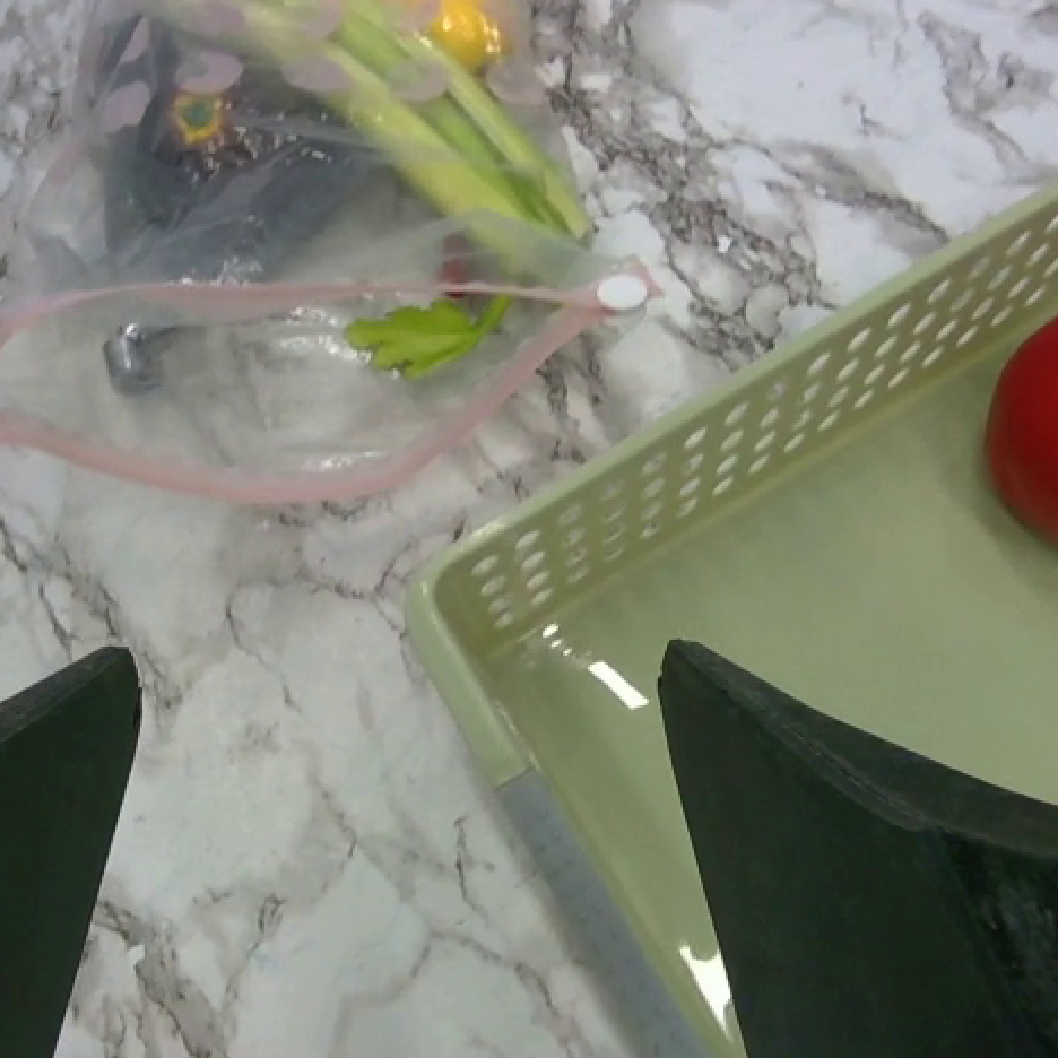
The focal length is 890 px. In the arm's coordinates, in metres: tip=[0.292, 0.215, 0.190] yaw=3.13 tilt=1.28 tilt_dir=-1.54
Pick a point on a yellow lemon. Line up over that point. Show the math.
Yellow lemon: pixel (464, 35)
Spot straight below the gripper: (466, 758)
Offset right in the image ≈ 0.006 m
Offset up in the image ≈ 0.290 m
Image right, in the arm's axes = (cos(yaw), sin(yaw)) = (cos(3.13), sin(3.13)) = (-1.000, 0.012)
Image up, in the arm's axes = (-sin(yaw), cos(yaw)) = (-0.012, -1.000)
Move = offset right * image right + offset up * image up = 0.006 * (-1.000, 0.012) + 0.290 * (-0.012, -1.000) = (-0.009, -0.290) m
Target = tip + move = (0.292, 0.215) + (-0.009, -0.290) = (0.283, -0.075) m
Length of the move = sqrt((-0.009)^2 + (-0.290)^2) = 0.290 m
Lined up before the move (within 0.02 m)? 0.290 >= 0.02, so no
